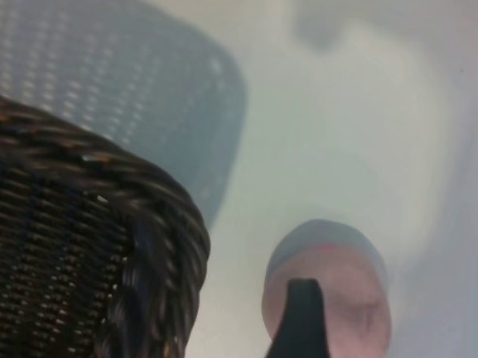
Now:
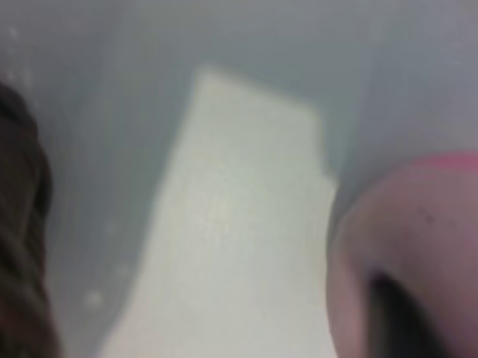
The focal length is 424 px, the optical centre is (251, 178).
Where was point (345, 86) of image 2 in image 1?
[296, 214]
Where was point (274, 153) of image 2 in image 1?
[265, 239]
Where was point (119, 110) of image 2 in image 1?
[203, 215]
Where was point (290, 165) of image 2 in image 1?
[271, 245]
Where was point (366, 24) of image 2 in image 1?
[304, 192]
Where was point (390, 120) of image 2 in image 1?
[313, 230]
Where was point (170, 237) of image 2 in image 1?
[214, 274]
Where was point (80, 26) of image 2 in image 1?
[194, 181]
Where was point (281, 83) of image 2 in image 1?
[270, 210]
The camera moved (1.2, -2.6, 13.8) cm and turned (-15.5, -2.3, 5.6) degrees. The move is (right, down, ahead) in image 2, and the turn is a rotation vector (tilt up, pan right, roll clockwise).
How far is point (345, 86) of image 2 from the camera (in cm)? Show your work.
Same point in image 1: (296, 214)
Lens distortion: small
Without the rotation = (296, 214) rotated by (15.5, 2.3, -5.6) degrees = (312, 93)
Parallax in x = 312 - 345 = -33 px
Pixels from centre = 312 - 251 = 61 px
Depth = (focal length × move right - pixels from centre × move ahead) / parallax = (424 × 1.2 - 61 × 13.8) / (-33) = (508.8 - 841.8) / (-33) = -333 / (-33) = 10.1 cm
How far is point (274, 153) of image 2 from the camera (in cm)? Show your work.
Same point in image 1: (265, 239)
Lens distortion: small
Without the rotation = (265, 239) rotated by (15.5, 2.3, -5.6) degrees = (282, 121)
Parallax in y = 121 - 153 = -32 px
Pixels from centre = 121 - 178 = -57 px
Depth = (focal length × move down - pixels from centre × move ahead) / parallax = (424 × (-2.6) - (-57) × 13.8) / (-32) = (-1102.4 - (-786.6)) / (-32) = -315.8 / (-32) = 9.9 cm
